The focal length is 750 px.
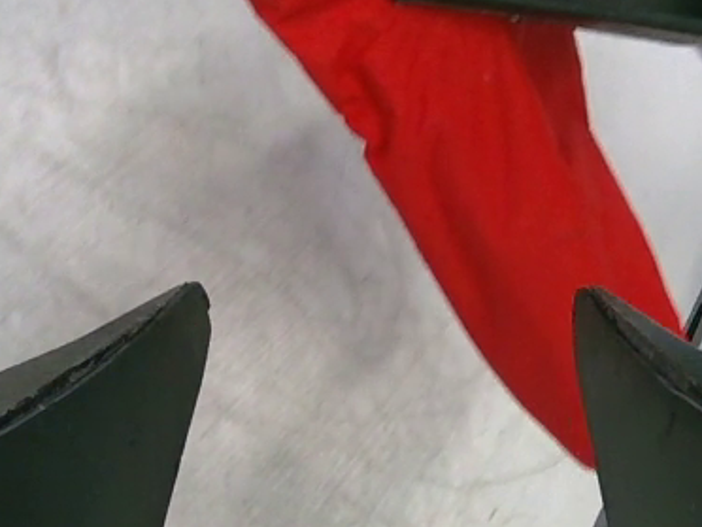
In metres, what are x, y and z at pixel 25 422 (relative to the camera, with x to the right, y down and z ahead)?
(-0.036, 0.017, 0.086)

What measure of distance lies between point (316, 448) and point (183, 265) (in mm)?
90

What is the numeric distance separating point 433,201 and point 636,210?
328mm

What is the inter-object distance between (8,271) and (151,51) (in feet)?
0.350

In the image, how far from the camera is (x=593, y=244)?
0.639 ft

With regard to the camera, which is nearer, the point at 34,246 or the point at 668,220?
the point at 34,246

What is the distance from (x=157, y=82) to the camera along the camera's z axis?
0.307 metres

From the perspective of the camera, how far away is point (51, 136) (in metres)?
0.279

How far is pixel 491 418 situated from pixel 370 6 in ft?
0.794

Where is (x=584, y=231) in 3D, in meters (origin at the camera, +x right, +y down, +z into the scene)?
(0.062, -0.008, 0.192)

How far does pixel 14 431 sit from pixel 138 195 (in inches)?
8.58

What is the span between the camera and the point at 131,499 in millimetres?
116

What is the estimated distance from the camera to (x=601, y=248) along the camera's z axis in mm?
197

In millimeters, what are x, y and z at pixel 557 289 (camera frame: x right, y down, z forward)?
(54, 7, 191)

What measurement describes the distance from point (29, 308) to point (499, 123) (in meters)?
0.174

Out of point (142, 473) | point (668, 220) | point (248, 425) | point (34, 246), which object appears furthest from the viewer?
point (668, 220)

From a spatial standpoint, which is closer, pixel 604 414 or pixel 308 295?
pixel 604 414

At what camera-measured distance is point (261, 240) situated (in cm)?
31.5

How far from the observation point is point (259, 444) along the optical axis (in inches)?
11.57

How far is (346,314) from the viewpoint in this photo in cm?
32.9

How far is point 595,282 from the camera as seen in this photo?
0.641ft

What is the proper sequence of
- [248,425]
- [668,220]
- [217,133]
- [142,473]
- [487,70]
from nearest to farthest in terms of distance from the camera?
[142,473], [487,70], [248,425], [217,133], [668,220]

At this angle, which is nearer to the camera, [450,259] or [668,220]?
[450,259]
